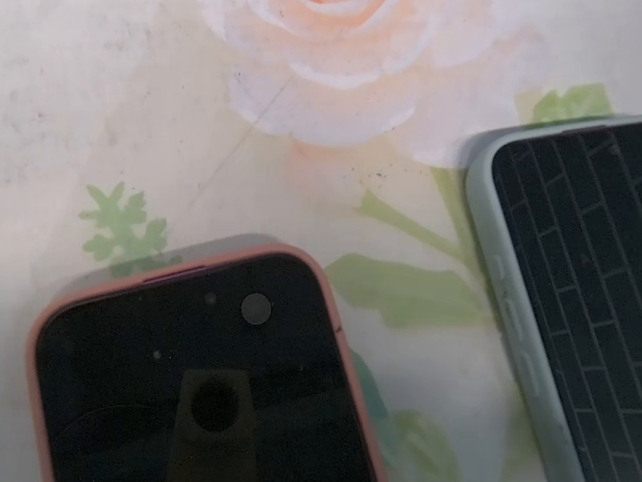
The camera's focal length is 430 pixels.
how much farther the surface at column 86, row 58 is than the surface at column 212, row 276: 2.1 cm
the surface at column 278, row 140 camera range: 12.9 cm
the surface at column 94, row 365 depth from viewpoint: 8.7 cm
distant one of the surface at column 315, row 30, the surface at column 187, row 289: The surface at column 315, row 30
